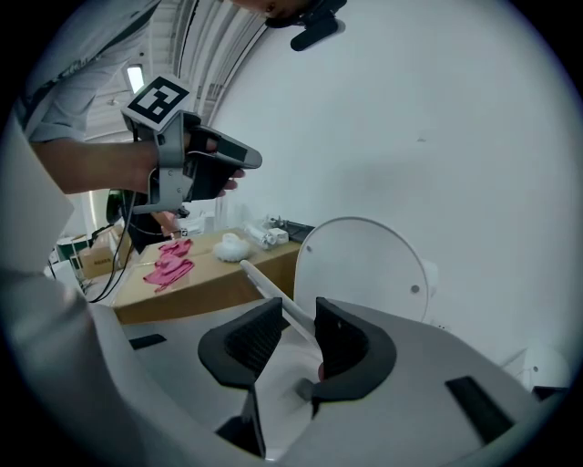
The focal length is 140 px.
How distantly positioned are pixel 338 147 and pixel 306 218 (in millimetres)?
360

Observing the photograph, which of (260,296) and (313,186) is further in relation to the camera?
(313,186)

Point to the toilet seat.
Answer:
(266,282)

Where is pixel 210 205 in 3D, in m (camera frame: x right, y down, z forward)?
(-1.626, -0.507, 2.391)

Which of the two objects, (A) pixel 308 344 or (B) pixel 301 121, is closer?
(A) pixel 308 344

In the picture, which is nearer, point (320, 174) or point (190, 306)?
point (190, 306)

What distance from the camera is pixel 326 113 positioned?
47.9 cm

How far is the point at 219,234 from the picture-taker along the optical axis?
799 mm

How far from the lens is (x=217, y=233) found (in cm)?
84.6

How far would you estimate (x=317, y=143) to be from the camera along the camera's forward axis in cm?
55.3

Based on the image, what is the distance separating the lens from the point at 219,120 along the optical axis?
187.6cm

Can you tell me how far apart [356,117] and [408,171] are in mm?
275

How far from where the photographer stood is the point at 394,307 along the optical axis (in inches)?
8.96

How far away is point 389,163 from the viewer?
0.361m

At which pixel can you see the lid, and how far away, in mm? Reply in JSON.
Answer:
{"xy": [365, 268], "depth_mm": 275}

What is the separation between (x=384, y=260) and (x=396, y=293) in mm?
72

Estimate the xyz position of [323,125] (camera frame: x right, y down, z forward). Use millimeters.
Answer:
(123, -462, 505)

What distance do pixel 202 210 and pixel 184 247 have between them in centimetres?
242.3

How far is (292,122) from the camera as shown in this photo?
635 millimetres
